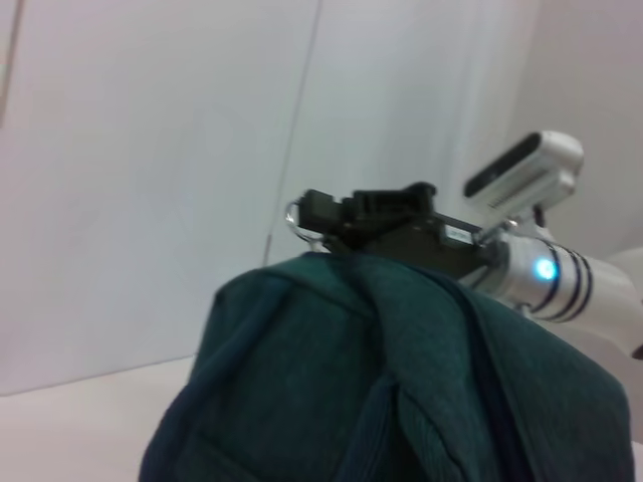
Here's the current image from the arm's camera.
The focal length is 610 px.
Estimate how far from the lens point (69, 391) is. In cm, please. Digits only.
50.2
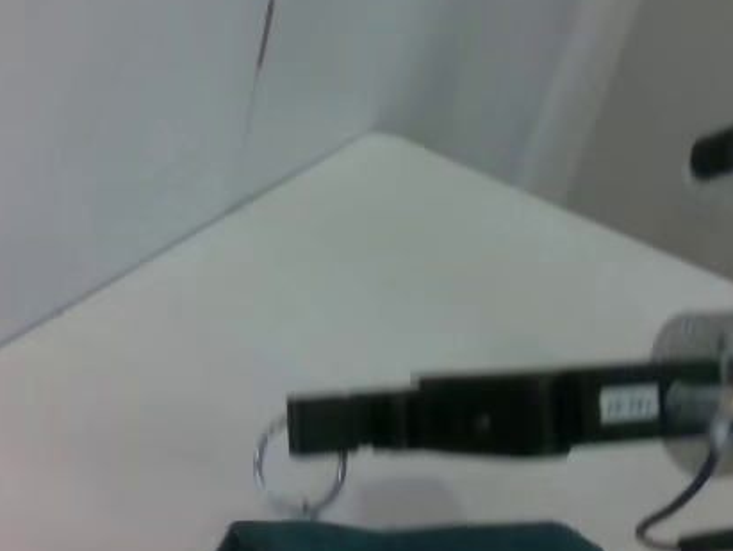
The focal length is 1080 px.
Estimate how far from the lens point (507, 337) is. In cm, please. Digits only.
66.0
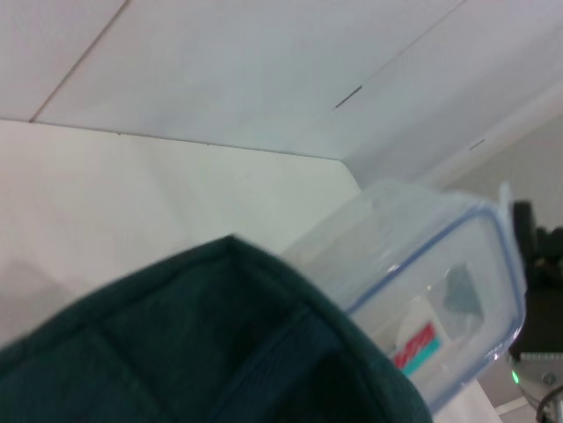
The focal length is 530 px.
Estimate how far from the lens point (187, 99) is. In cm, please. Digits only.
50.3
